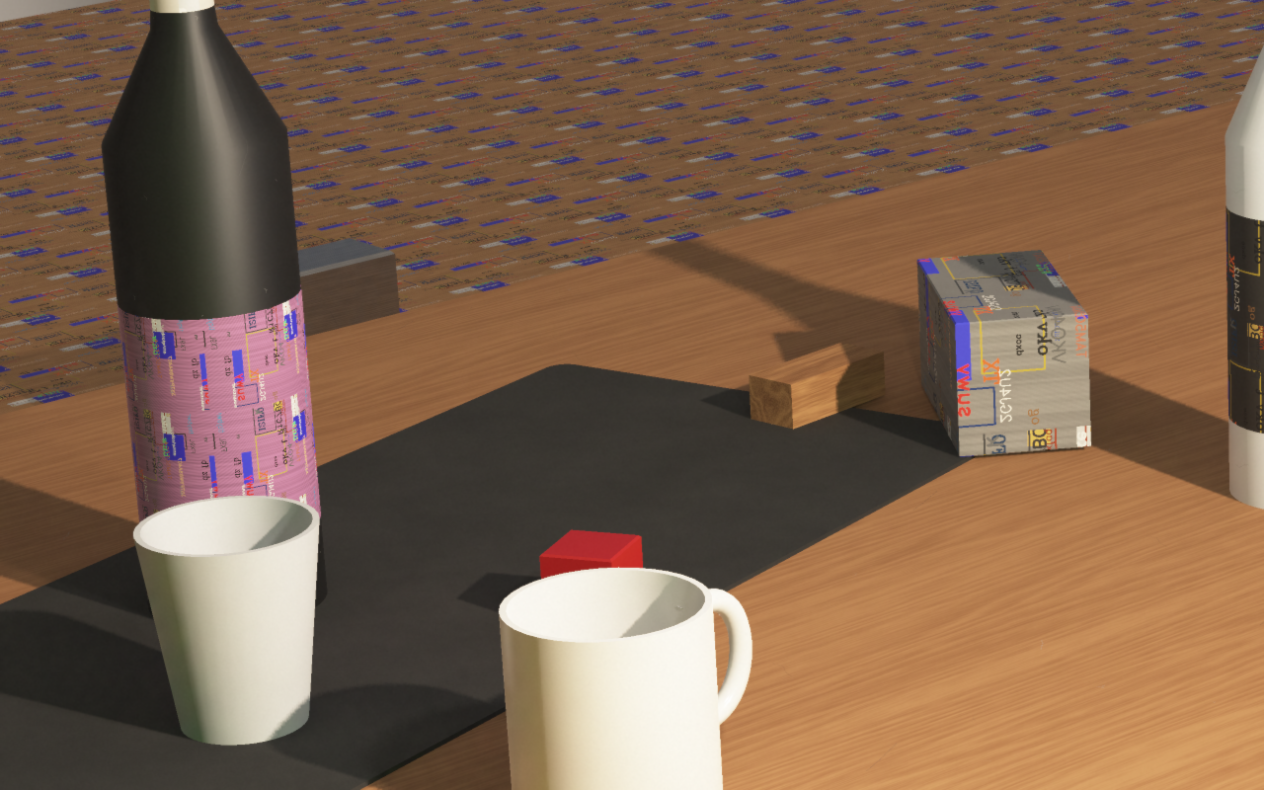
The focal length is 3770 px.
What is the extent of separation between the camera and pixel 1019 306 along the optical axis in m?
2.00

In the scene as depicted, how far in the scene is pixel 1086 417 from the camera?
2.00 metres

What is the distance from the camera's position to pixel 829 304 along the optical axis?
7.564 ft

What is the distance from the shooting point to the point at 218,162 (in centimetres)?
174.6

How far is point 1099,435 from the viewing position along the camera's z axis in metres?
2.03

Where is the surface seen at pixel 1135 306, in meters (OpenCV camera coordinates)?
(0.302, -0.053, 2.262)

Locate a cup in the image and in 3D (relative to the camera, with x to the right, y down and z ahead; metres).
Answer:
[234,612], at (-0.173, 0.095, 1.643)

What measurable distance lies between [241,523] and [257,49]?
4614 mm

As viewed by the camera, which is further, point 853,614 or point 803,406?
point 803,406

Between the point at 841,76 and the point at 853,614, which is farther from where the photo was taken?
the point at 841,76

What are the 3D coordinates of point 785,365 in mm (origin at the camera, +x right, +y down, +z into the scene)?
(85, -16, 2090)

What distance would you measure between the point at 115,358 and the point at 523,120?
1251 mm

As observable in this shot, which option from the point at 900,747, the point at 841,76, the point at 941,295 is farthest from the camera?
the point at 841,76

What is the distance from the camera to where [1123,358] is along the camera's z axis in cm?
216.1

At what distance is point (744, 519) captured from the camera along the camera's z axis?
1.92 m

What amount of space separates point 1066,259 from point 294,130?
133.47 inches

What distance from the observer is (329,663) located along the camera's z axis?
176.0cm

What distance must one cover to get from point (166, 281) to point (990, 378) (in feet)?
1.53

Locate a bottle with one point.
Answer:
[207,276]
